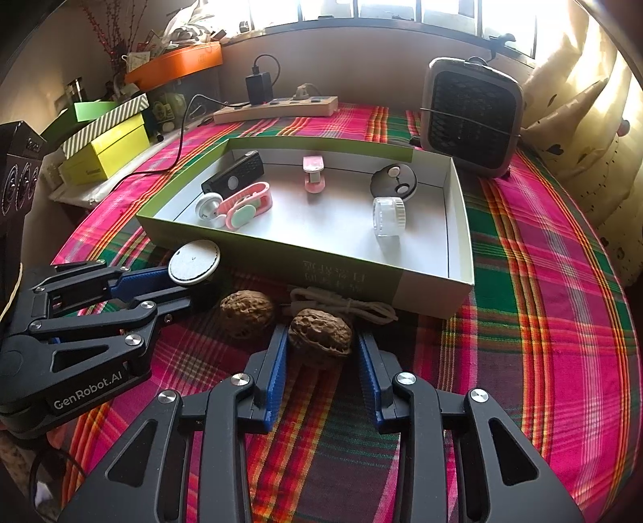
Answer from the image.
**Question:** How wide does the hand have to open to take the walnut at pixel (246, 311)?
**Answer:** 1.1 inches.

**Question:** The power strip at pixel (318, 106) and the walnut at pixel (246, 311): which one is nearer to the camera?
**Answer:** The walnut.

**Question:** Depth reading at the white lid at pixel (193, 264)?
**Answer:** 5.0 inches.

